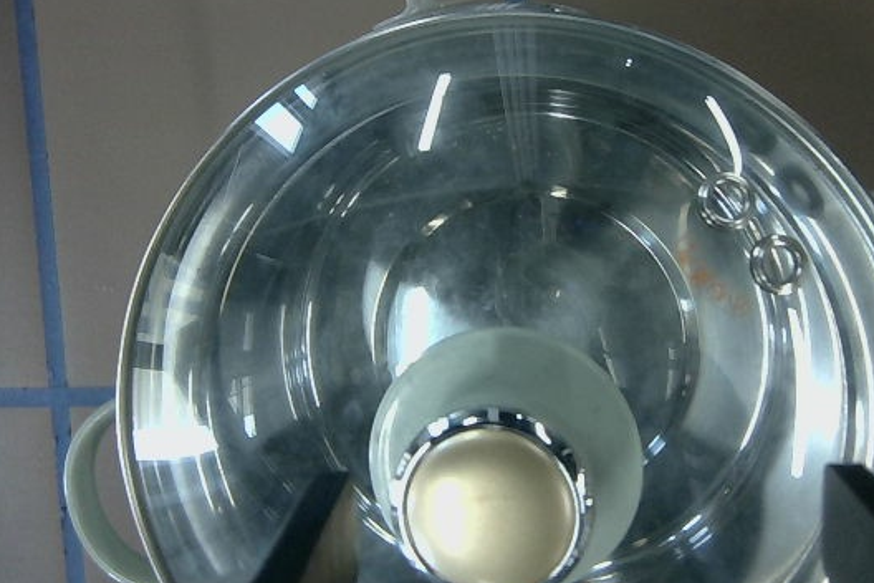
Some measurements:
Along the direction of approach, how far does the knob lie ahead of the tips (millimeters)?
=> Looks like 6 millimeters.
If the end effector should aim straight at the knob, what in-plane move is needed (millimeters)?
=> I'd say 20 millimeters left and 8 millimeters down.
